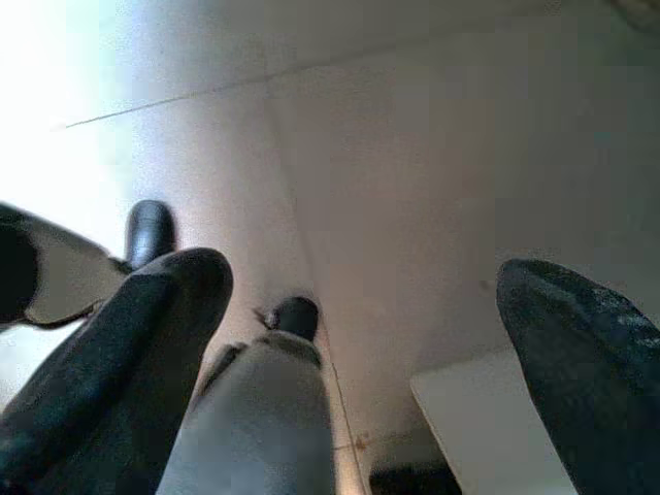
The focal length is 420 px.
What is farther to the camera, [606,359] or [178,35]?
[178,35]

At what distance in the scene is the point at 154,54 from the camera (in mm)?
597

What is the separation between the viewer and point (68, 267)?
0.332 m

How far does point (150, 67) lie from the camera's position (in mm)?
599

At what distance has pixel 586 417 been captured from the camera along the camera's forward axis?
2.75 inches

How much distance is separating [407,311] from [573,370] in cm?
56.4

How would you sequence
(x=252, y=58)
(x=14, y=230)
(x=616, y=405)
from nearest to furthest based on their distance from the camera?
(x=616, y=405) < (x=14, y=230) < (x=252, y=58)

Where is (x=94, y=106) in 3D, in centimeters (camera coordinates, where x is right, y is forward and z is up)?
(-34.4, 60.7, 19.8)

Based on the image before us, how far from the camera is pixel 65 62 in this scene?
603 millimetres

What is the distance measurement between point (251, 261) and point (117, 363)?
573mm

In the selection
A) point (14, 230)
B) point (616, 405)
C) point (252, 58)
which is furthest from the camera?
point (252, 58)

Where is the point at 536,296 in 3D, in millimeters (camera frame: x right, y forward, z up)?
(40, 81, -10)

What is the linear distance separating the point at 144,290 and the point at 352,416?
64.1 cm

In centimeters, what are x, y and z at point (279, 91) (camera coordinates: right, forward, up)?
(-7.2, 59.5, 21.6)

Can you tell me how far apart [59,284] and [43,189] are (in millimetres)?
382

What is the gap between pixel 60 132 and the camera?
0.612 m

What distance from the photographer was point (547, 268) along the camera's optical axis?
83 mm

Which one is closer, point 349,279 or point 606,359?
point 606,359

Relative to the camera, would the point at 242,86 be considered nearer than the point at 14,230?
No

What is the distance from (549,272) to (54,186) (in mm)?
710

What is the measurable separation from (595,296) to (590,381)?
14 mm

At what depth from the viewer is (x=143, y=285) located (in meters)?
0.070

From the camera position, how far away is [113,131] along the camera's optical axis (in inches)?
23.96
